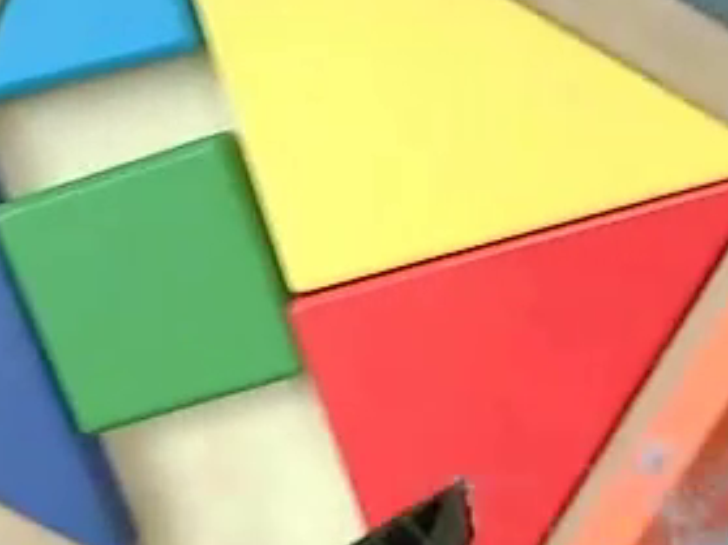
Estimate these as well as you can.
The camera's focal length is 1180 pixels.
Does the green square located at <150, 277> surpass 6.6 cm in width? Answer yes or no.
No.

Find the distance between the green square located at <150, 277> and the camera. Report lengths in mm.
About 164 mm.

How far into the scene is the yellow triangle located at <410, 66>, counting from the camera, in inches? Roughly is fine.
About 6 in.

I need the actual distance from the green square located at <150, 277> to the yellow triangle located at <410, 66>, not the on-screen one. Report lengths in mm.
About 47 mm.

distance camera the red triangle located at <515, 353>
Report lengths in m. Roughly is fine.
About 0.17 m.

